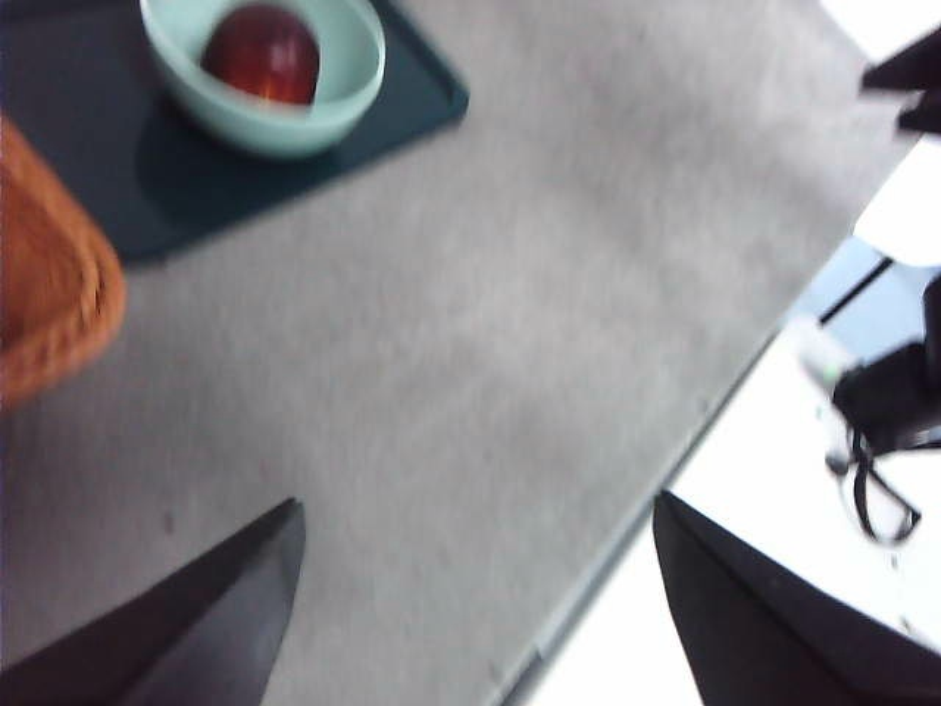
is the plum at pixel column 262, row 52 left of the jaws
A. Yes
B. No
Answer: A
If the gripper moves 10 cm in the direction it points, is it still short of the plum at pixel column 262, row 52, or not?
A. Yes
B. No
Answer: A
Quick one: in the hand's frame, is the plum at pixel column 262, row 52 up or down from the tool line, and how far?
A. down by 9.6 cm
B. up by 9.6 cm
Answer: B
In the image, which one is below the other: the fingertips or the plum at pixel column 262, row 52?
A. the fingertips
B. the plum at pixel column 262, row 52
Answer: A
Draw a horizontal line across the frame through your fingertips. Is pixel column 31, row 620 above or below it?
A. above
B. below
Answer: B
